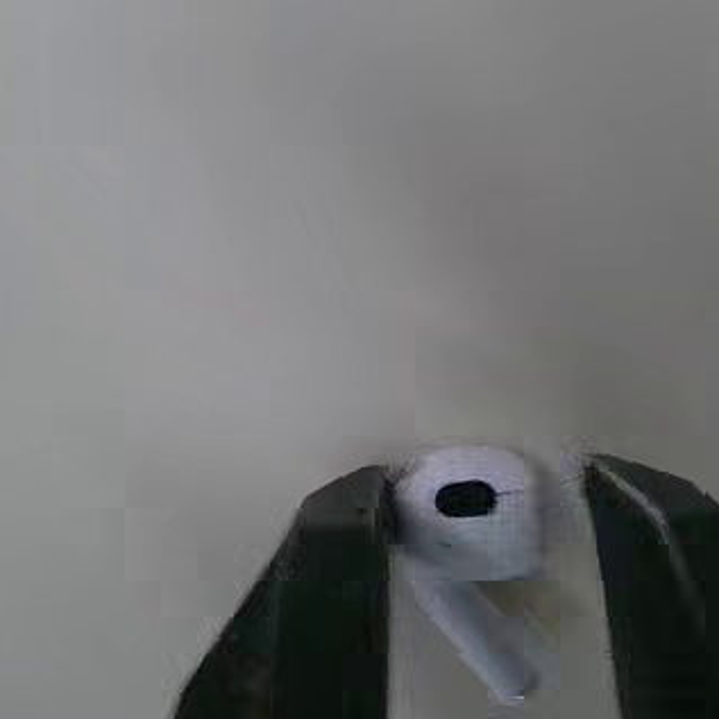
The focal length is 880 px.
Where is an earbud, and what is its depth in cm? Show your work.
Position in the image: (466, 513)
Opposite edges: (404, 574), (529, 574)
Size in the image = 529 - 404 = 125 px
Actual size ≈ 1.5 cm
Depth = focal length · actual size / size in the image = 880 · 1.5 / 125 = 10.6 cm
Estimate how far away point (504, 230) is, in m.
0.099
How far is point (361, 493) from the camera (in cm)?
8.4
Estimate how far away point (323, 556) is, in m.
0.077
